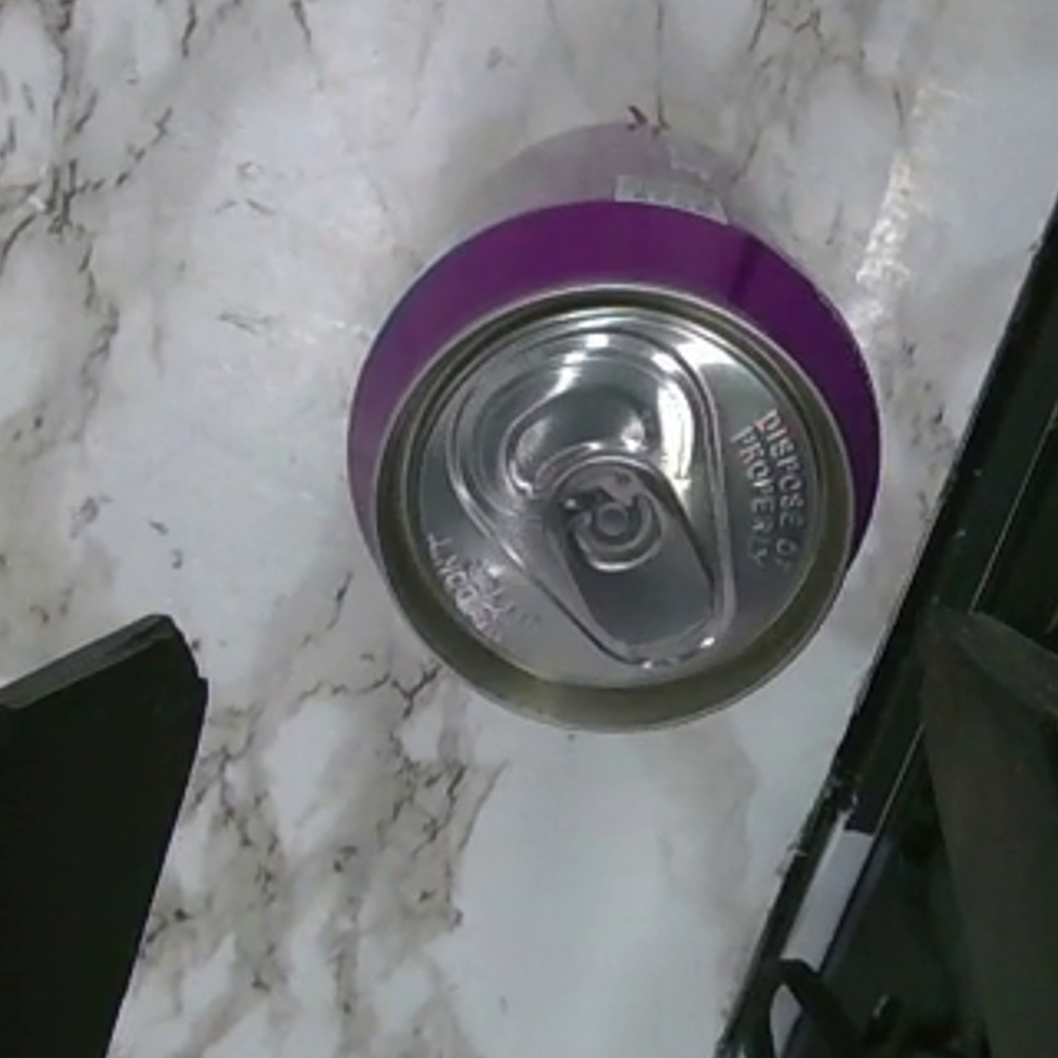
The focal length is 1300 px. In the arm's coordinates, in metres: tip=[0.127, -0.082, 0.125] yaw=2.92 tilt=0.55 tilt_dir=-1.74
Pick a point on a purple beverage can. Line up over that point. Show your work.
Purple beverage can: pixel (619, 418)
Spot straight below the gripper: (558, 642)
Gap right in the image ≈ 0.007 m
Gap up in the image ≈ 0.026 m
Image right, in the arm's axes = (cos(yaw), sin(yaw)) = (cos(2.92), sin(2.92)) = (-0.976, 0.220)
Image up, in the arm's axes = (-sin(yaw), cos(yaw)) = (-0.220, -0.976)
Move = gap right * image right + gap up * image up = 0.007 * (-0.976, 0.220) + 0.026 * (-0.220, -0.976) = (-0.013, -0.024) m
New position = tip + move = (0.127, -0.082) + (-0.013, -0.024) = (0.114, -0.106) m
Length of the move = sqrt((-0.013)^2 + (-0.024)^2) = 0.027 m
Lined up before moving (within 0.02 m)? 0.027 >= 0.02, so no
